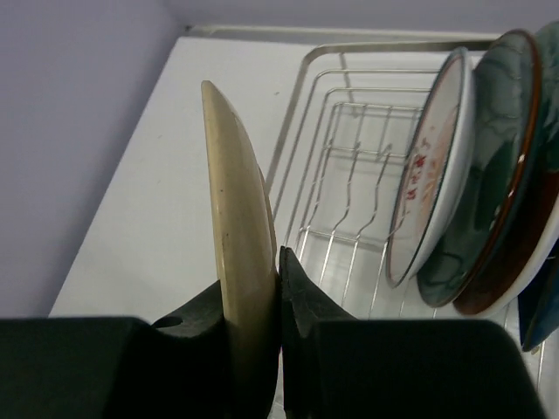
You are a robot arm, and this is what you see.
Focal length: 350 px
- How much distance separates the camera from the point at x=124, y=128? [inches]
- About 24.7 inches.
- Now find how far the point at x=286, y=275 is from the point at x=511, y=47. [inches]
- About 8.4 inches.
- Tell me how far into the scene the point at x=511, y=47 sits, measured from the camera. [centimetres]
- About 21.1 centimetres.
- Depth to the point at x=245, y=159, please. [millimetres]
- About 101 millimetres.
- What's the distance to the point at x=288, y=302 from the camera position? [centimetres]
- About 8.7 centimetres.
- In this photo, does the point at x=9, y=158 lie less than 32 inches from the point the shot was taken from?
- Yes.
